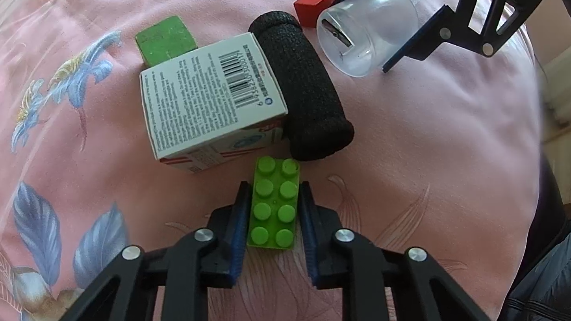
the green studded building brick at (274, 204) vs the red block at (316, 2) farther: red block
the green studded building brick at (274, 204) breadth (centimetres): 1.9
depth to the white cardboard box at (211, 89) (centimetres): 9.1
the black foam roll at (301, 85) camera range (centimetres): 10.6
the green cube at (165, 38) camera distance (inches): 4.6
